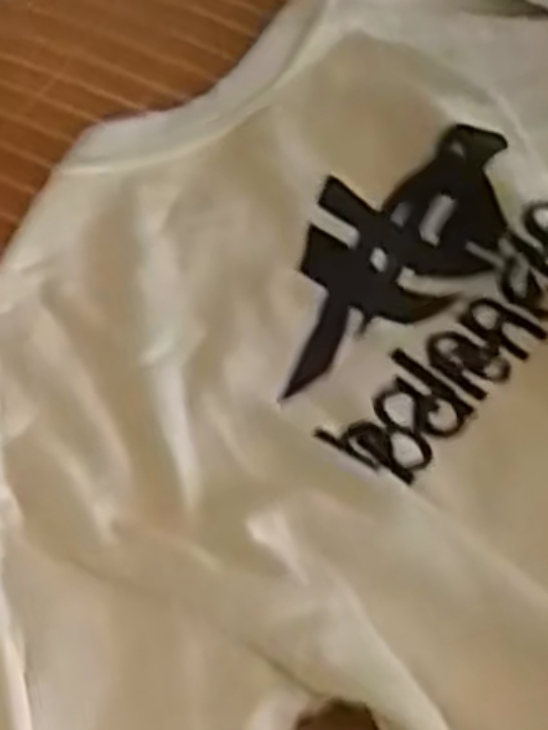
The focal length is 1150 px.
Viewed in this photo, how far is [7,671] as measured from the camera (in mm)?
452

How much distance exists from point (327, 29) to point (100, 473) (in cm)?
29.8

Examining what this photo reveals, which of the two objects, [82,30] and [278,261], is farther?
[82,30]

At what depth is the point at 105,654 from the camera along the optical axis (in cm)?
47.0

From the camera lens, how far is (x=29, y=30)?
2.268ft

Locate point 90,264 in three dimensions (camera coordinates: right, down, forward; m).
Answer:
(-0.093, -0.052, 0.585)

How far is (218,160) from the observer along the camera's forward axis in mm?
617

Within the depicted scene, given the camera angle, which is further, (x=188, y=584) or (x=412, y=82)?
(x=412, y=82)

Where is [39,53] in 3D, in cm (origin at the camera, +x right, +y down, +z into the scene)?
(-14.3, -18.9, 68.2)

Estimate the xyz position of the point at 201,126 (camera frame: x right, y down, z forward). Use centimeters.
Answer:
(-4.0, -13.3, 63.2)

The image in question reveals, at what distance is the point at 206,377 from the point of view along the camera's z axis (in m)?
0.550

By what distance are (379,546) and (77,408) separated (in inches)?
6.07

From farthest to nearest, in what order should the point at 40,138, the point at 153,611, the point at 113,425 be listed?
the point at 40,138 → the point at 113,425 → the point at 153,611

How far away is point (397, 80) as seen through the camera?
0.662m

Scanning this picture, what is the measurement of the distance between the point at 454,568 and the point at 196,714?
122 millimetres

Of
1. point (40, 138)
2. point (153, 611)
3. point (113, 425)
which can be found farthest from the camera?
point (40, 138)

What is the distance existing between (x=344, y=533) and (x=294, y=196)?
189 millimetres

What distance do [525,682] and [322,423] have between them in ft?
0.468

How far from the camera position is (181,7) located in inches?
27.71

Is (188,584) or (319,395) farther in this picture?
(319,395)

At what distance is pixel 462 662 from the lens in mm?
485

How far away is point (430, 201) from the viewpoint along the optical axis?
605mm

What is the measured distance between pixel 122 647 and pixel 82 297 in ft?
0.607
